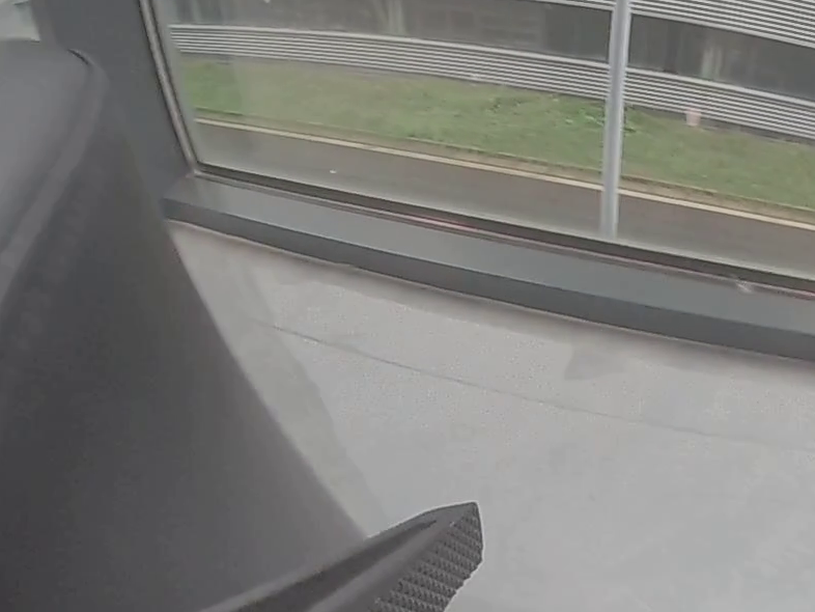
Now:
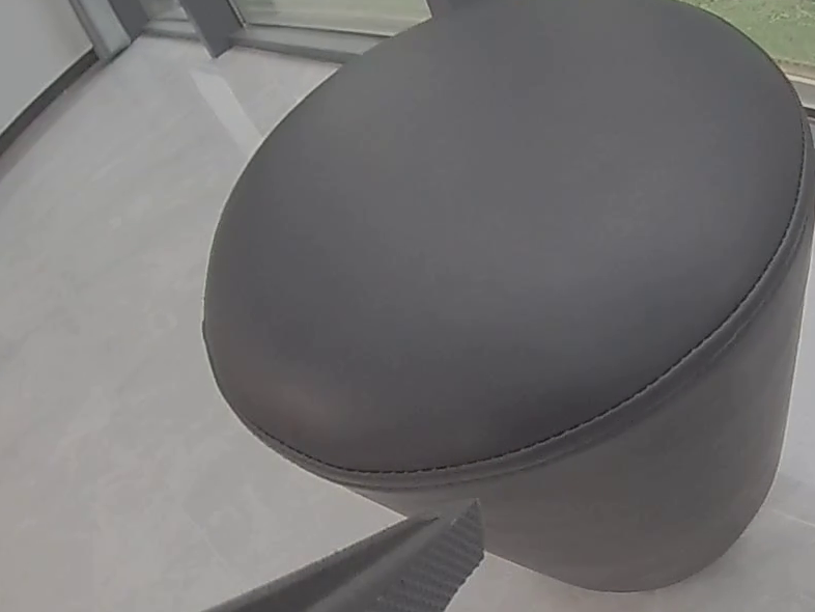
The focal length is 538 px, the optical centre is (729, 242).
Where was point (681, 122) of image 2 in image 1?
out of view
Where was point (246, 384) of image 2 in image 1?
out of view
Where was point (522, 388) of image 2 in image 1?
out of view
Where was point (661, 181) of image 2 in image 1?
out of view
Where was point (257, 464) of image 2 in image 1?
out of view
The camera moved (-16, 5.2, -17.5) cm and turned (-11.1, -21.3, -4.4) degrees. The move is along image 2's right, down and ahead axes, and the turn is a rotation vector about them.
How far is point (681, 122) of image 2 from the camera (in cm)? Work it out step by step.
Match in image 1: out of view, so can't triangulate
Estimated depth ≈ 22.6 cm
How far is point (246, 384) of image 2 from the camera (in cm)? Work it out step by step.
Match in image 1: out of view, so can't triangulate
Estimated depth ≈ 15.2 cm
